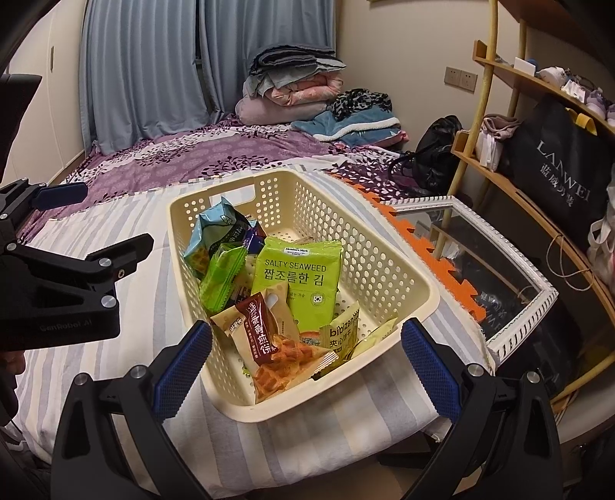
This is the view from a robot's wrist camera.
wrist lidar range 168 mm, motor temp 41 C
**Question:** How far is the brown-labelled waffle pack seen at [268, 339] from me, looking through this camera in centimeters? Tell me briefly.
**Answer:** It's 17.4 cm away.

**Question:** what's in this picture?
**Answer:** A gripper faces a perforated basket of snack packs on a bed, with folded bedding and curtains behind and a shelf with bags on the right.

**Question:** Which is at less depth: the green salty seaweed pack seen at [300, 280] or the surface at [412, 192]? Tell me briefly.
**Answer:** Pretty sure it's the green salty seaweed pack seen at [300, 280].

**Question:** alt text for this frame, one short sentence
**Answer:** A cream basket of packaged snacks sits on a striped sheet in a bedroom.

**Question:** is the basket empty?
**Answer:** No, it has snack packs in it.

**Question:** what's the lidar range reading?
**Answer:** 168 mm

